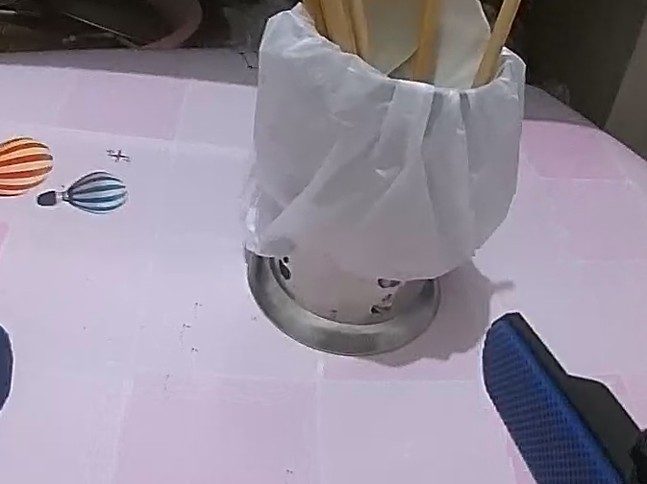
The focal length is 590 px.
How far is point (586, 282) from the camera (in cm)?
36.5
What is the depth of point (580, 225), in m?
0.41
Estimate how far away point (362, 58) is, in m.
0.27
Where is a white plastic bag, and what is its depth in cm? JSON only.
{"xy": [386, 177], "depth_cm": 23.9}
